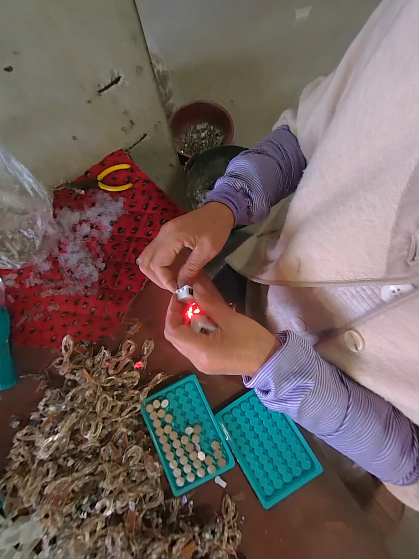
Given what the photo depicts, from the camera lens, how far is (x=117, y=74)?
11.65 inches

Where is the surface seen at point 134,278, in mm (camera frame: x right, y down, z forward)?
(-127, -2, 341)

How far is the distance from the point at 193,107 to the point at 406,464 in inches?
59.68

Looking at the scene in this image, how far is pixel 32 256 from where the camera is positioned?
0.353 meters

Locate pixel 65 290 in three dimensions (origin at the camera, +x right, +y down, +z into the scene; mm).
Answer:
(-248, 18, 345)

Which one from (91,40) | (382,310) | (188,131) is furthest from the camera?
(188,131)

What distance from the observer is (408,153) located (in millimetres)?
154

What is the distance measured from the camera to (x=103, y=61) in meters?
0.276

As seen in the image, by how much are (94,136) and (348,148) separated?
1.272 feet

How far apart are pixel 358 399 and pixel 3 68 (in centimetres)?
54.3

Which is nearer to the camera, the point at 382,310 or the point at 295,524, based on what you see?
the point at 382,310

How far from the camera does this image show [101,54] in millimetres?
269

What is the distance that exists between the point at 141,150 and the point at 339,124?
370mm

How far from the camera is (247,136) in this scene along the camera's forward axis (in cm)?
163.1

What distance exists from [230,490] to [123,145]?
60.9 centimetres

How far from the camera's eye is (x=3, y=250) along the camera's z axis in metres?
0.344

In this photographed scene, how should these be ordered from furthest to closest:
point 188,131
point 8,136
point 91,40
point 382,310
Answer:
point 188,131
point 8,136
point 91,40
point 382,310

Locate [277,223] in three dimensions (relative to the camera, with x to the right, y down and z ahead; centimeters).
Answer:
(14.6, -12.0, 43.0)

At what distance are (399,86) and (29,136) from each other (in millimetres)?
437

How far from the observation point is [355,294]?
0.217m

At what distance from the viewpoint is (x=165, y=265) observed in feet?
0.759
